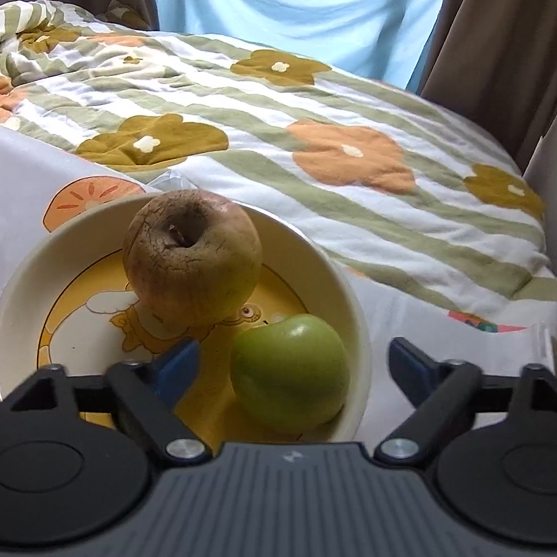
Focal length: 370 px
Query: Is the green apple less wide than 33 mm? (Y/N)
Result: N
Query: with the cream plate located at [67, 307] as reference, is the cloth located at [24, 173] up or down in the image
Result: Up
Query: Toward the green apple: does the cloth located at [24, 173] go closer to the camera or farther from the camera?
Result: Closer
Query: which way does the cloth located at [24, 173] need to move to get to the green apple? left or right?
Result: Right
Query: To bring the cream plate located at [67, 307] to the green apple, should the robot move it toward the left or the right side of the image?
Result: Right
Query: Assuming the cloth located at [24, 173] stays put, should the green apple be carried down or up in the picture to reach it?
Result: Up
